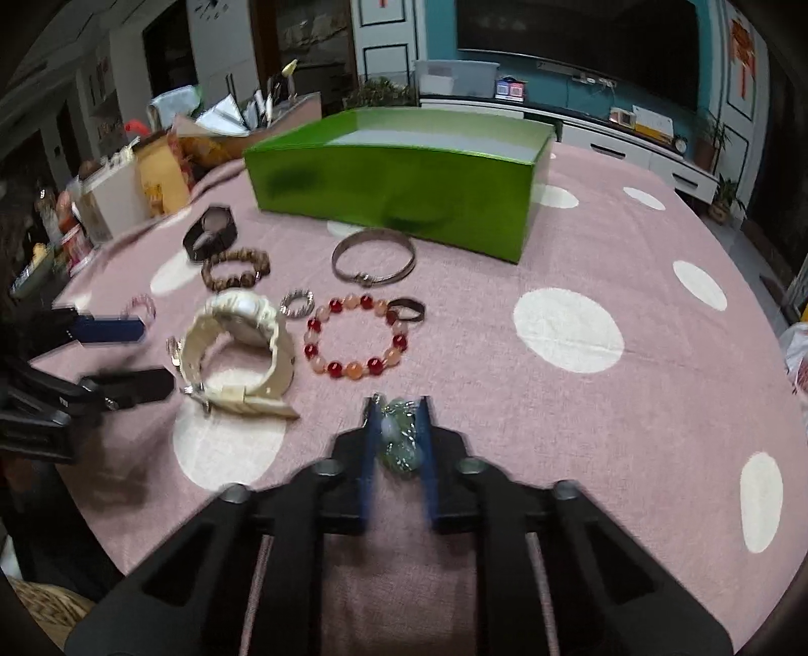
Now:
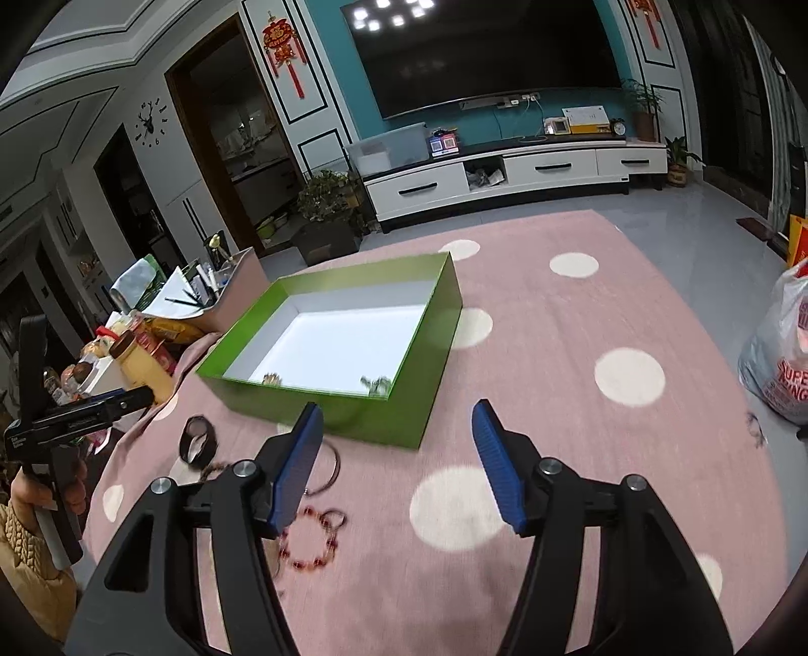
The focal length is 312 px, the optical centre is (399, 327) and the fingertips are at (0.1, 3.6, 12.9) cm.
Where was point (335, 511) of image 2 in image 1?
[409, 303]
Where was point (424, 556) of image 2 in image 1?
[536, 371]
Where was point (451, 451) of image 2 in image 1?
[556, 274]
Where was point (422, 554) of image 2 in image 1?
[533, 369]
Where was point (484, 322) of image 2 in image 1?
[569, 198]
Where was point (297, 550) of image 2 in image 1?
[337, 350]
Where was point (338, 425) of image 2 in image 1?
[414, 223]
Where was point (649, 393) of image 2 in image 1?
[717, 303]
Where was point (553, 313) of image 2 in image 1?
[632, 216]
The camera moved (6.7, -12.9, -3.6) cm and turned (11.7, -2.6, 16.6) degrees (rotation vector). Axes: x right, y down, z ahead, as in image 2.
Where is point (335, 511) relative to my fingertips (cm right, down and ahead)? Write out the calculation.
Same point in image 1: (409, 303)
Lens distortion: too large to triangulate
Depth ~ 21.9 cm
Right of the camera ~ -5.3 cm
Down from the camera ~ 15.1 cm
From the fingertips = (right, down, depth) - fingertips = (-5.3, 15.1, 21.9) - (0.1, 3.6, 12.9) = (-5.4, 11.5, 9.0) cm
Between the fingers? no
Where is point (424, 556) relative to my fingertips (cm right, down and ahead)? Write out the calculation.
Same point in image 1: (536, 371)
Lens distortion: too large to triangulate
Depth ~ 17.2 cm
Right of the camera ~ 1.7 cm
Down from the camera ~ 15.8 cm
From the fingertips = (right, down, depth) - fingertips = (1.7, 15.8, 17.2) - (0.1, 3.6, 12.9) = (1.6, 12.2, 4.3) cm
Between the fingers? no
